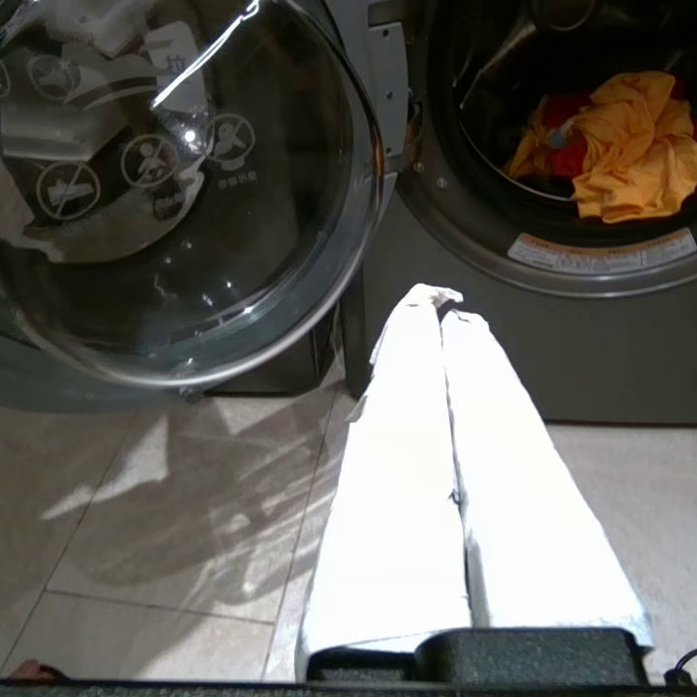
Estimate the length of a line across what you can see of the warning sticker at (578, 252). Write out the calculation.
True span: about 24.5 cm
Edges: (507, 255), (695, 249)
Apparent span = sqrt((695 - 507)^2 + (255 - 249)^2) = 188 px
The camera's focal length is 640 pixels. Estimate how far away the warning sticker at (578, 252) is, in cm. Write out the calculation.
Depth = focal length * true span / apparent span = 640 * 24.5 / 188 = 83.4 cm
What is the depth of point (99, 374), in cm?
48.4
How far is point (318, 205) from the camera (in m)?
0.60
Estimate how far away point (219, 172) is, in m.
0.58
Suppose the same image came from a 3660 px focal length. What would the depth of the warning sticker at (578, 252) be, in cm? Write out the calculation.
Depth = focal length * true span / apparent span = 3660 * 24.5 / 188 = 477.0 cm
